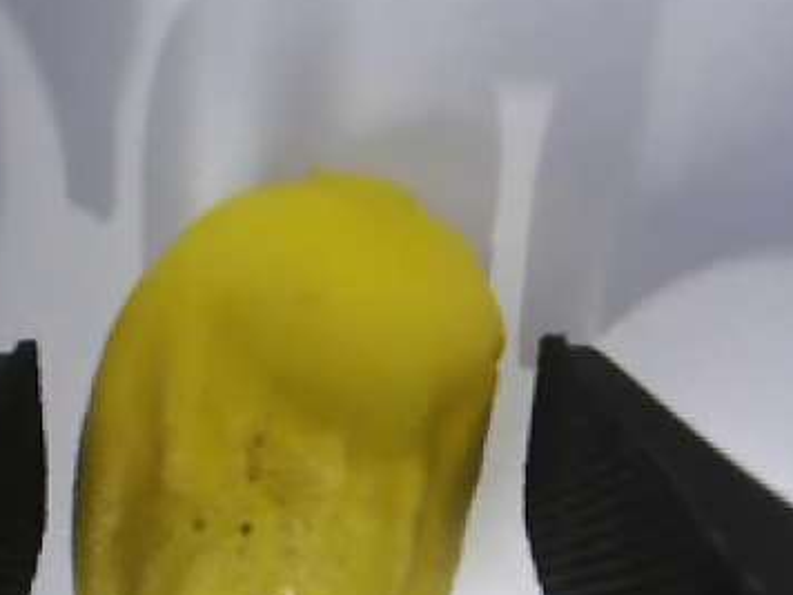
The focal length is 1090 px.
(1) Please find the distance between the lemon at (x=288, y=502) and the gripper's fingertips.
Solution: 2.1cm in a straight line.
